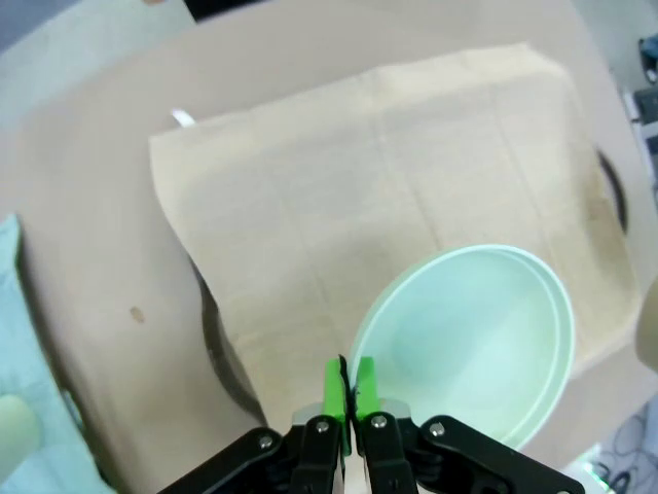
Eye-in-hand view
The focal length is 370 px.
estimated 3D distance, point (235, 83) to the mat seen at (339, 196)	13.7 centimeters
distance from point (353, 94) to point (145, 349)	27.1 centimeters
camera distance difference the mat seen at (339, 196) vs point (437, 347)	11.5 centimeters
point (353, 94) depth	28.0 centimeters
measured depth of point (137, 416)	28.2 centimeters
